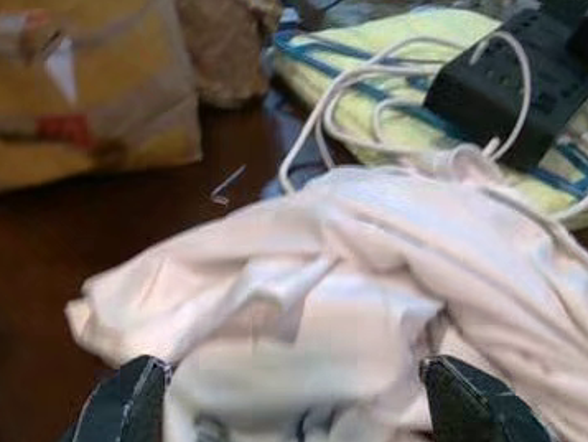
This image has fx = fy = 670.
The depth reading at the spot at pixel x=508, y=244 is thirty-six centimetres.
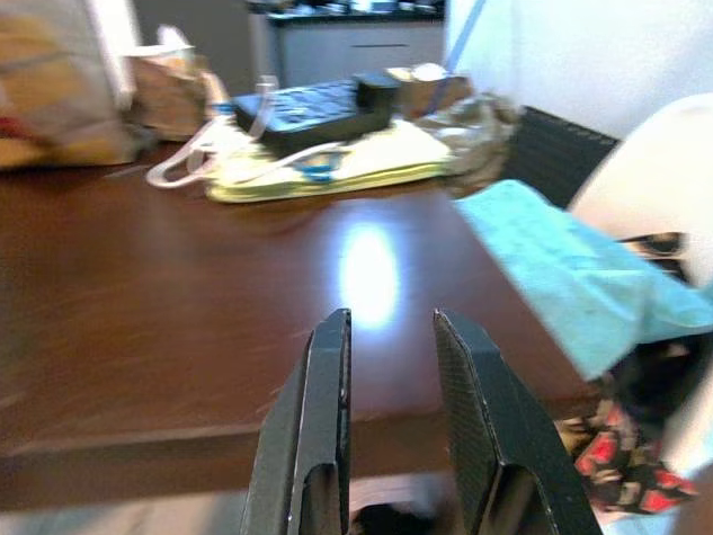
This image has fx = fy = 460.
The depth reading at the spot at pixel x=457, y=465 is nine centimetres.
